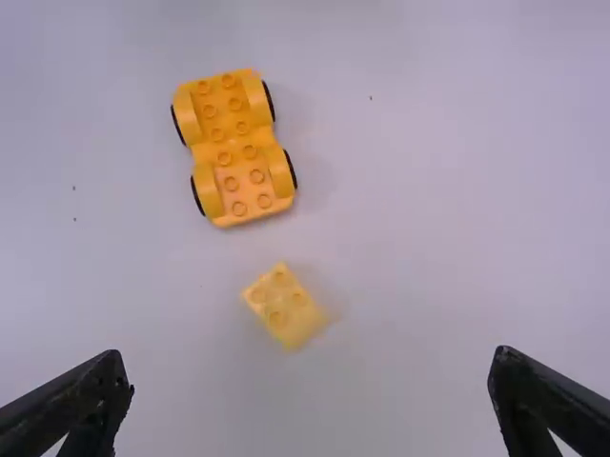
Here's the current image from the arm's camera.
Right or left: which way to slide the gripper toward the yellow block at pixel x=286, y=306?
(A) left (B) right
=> (A)
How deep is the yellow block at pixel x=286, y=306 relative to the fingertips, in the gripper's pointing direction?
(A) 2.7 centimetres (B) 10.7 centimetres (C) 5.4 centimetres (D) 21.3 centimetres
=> (B)
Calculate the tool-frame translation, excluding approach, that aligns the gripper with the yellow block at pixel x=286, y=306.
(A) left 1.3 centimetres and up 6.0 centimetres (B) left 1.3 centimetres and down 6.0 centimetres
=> (B)
